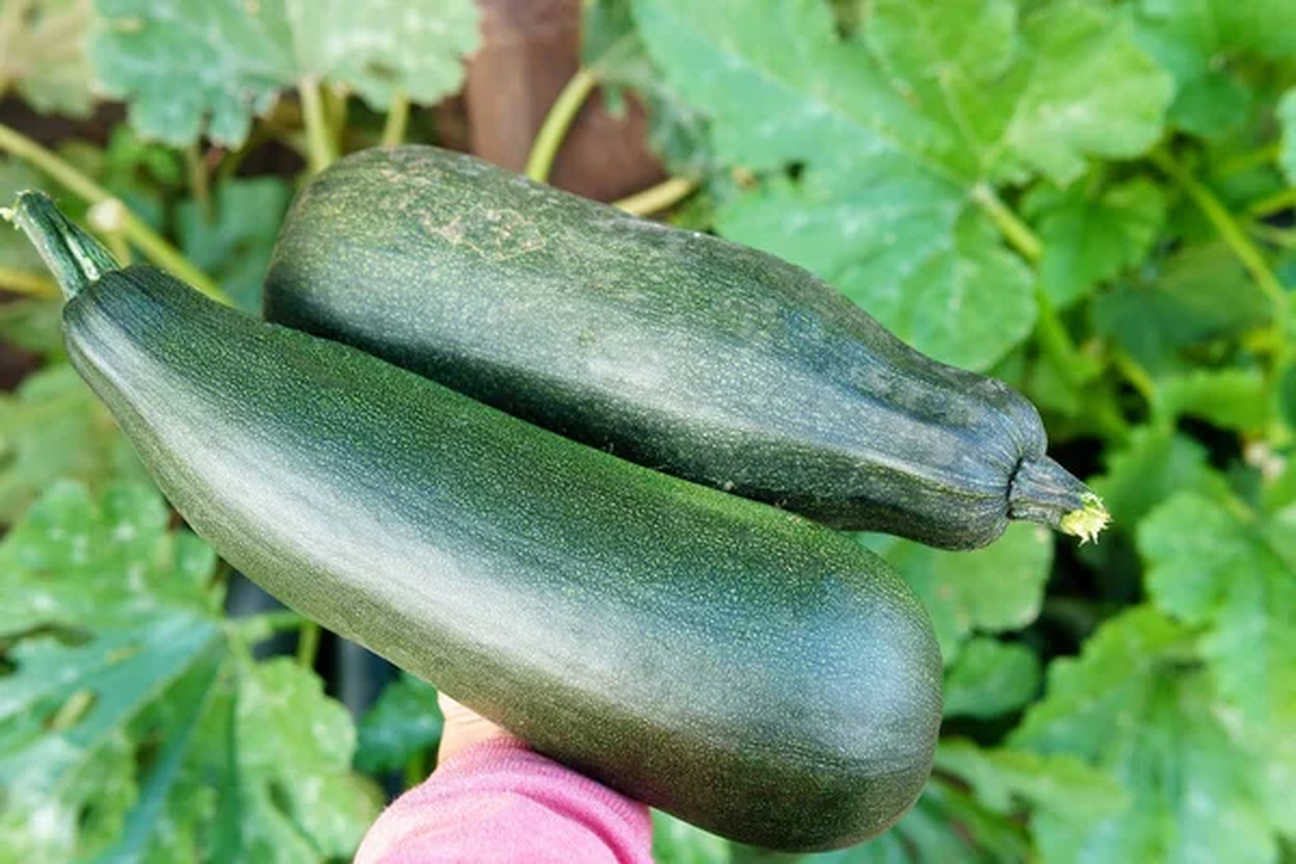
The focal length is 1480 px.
- how wide would u say the dark green zucchini seen at <523, 564> is
Roughly is fine.
- approx. 0.08 m
- What is the maximum extent of the dark green zucchini seen at <523, 564>? Roughly is fine.
- approx. 0.32 m
- Say which is nearer to the lens: the plant stem seen at <1227, 232> or the dark green zucchini seen at <523, 564>.
- the dark green zucchini
- I'd like the distance from the camera to the green leaf seen at <975, 582>. Roughly is fine.
- approx. 0.63 m
- Not the pixel distance, the real one: how far is the dark green zucchini seen at <523, 564> from the plant stem seen at <1227, 232>? Roughly is fine.
- approx. 0.39 m
- The zucchini stem seen at <558, 124> is how far from the camera? Roughly is fine.
- approx. 0.70 m
